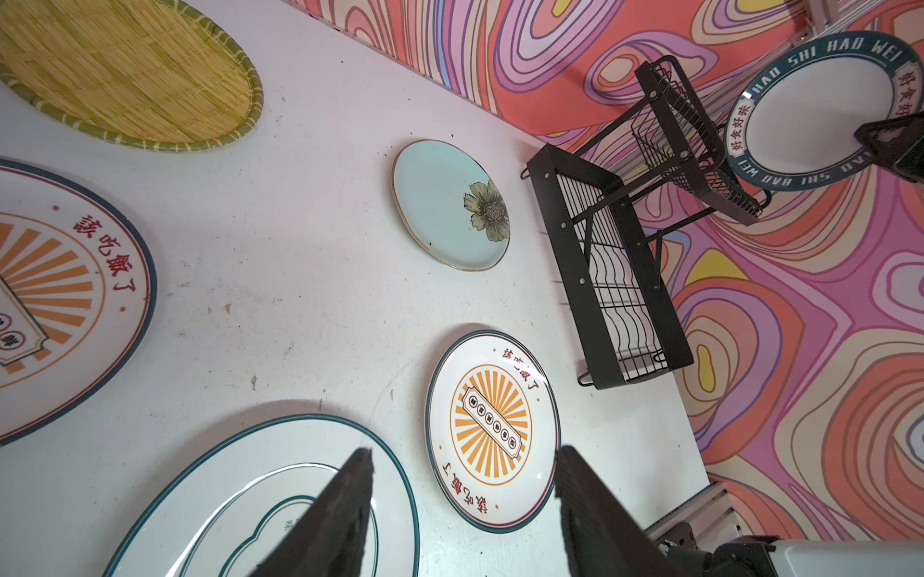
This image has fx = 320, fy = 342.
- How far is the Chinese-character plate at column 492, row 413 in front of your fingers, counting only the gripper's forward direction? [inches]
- 8.6 inches
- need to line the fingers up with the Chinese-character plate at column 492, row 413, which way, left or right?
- right
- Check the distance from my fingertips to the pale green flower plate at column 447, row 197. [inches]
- 16.6 inches
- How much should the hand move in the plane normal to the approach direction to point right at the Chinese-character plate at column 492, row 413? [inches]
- 1.4 inches to the right, then 8.6 inches down
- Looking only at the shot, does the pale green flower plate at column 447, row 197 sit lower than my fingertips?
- no
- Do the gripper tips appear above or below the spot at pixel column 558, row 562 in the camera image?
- above
